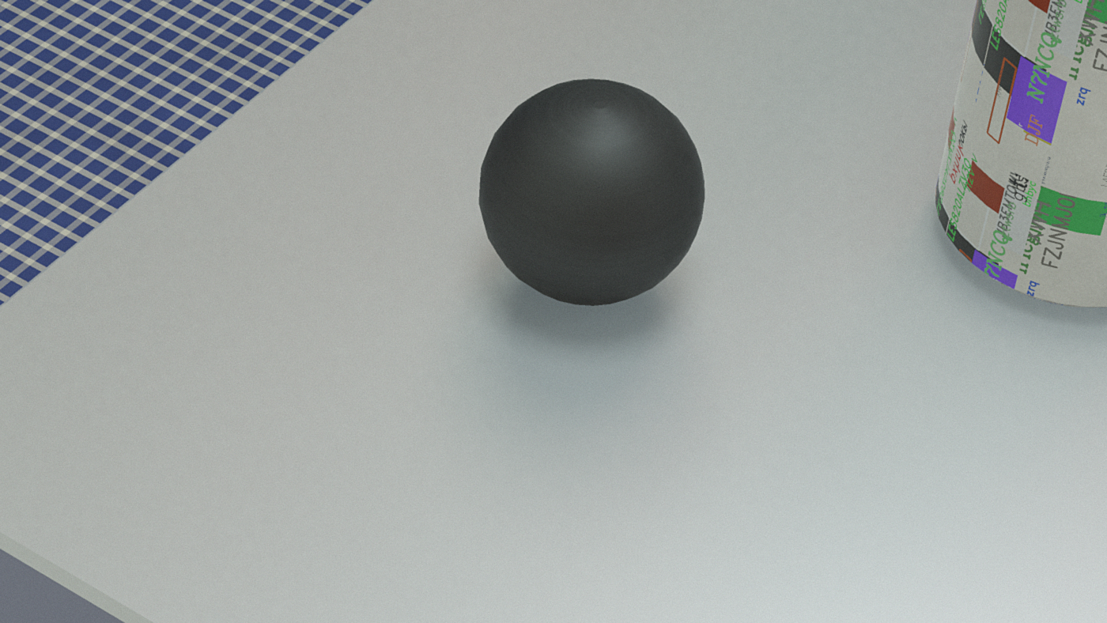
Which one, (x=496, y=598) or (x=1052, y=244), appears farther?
(x=1052, y=244)

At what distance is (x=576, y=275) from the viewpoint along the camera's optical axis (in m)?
0.53

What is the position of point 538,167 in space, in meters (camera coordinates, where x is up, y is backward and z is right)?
(0.029, -0.522, -0.003)

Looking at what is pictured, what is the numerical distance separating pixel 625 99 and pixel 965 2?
5.65 inches

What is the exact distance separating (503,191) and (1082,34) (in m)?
0.12

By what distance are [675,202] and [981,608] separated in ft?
0.34

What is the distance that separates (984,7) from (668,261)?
0.08 metres

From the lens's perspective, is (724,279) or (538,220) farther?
(724,279)

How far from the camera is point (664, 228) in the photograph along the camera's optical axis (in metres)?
0.53

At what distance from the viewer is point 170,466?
1.681ft

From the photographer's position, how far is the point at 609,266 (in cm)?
52.5

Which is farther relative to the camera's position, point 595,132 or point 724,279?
point 724,279

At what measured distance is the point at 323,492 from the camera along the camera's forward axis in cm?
51.0

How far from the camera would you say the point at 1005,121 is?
1.747 feet

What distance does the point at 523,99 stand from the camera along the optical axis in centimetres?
60.1

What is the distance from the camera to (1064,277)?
1.798 ft

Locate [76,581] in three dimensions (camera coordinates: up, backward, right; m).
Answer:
(-0.052, -0.491, -0.091)
